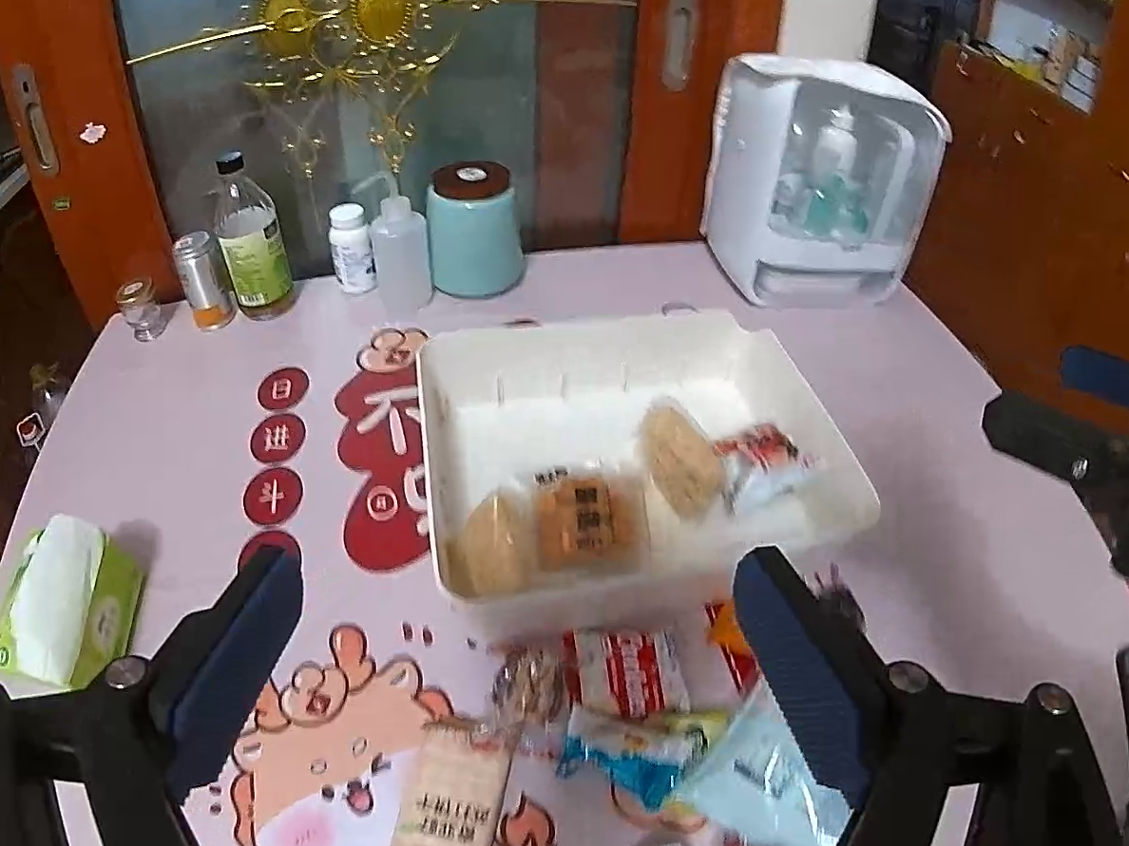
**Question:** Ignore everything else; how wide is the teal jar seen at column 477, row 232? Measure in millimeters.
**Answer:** 102 mm.

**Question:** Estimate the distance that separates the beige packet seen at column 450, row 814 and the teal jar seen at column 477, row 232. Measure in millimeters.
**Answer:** 541 mm.

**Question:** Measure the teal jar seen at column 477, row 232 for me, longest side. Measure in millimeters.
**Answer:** 159 mm.

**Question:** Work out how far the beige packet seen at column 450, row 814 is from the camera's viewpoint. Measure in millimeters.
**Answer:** 287 mm.

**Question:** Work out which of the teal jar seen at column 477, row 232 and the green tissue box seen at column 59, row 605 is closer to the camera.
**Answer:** The green tissue box.

